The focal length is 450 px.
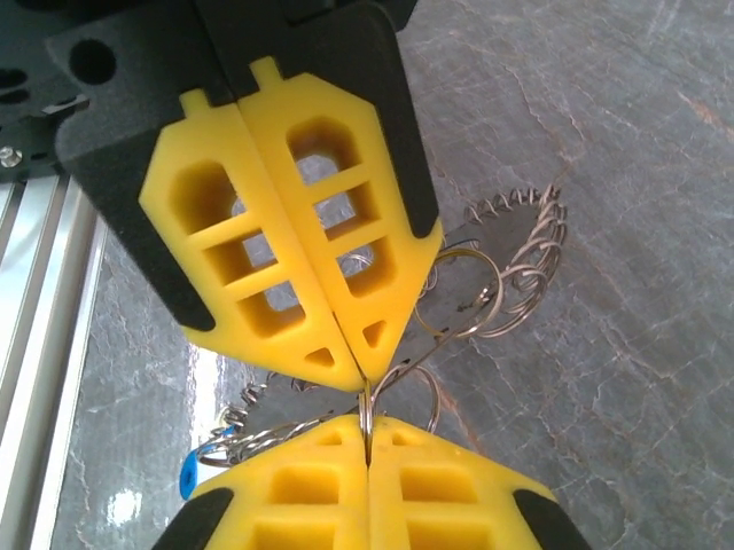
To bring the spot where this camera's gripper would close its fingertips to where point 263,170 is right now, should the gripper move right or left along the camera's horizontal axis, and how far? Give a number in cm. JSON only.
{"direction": "left", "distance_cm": 1.7}

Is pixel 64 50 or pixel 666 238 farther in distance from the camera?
pixel 666 238

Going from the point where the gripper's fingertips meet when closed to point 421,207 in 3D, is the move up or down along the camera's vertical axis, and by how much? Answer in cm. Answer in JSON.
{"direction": "up", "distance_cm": 4.7}

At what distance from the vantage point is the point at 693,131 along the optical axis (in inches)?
11.20

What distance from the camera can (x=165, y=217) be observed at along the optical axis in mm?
71

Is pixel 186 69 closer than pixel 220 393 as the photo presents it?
Yes

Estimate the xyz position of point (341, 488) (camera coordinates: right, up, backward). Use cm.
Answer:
(-0.4, -3.2, -6.5)

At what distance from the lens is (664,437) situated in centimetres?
19.4

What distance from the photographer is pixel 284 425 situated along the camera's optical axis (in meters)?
0.20

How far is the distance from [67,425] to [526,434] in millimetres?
218

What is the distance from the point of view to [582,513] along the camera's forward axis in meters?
0.18

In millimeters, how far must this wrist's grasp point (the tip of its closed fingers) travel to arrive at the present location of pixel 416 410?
120

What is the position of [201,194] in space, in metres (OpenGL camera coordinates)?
(-0.029, 0.013, -0.076)

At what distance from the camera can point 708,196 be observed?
0.26m

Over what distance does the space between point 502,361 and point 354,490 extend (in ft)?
0.55

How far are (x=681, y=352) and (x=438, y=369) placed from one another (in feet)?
0.38

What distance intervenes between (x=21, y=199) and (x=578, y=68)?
398mm

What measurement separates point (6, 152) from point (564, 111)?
1.241 feet

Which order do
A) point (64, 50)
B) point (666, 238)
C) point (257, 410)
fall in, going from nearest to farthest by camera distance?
point (64, 50) → point (257, 410) → point (666, 238)

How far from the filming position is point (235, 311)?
80 mm

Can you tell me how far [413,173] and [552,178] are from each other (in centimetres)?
22.2

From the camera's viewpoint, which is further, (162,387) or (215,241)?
(162,387)

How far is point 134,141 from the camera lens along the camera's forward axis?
6.6 centimetres

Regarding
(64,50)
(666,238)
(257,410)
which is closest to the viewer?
(64,50)

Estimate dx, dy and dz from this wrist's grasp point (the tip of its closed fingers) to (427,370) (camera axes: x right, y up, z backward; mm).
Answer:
(26, -13, -123)

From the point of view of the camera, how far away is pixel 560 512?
59 mm

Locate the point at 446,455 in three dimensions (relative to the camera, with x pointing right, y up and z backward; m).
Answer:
(0.012, -0.030, -0.073)
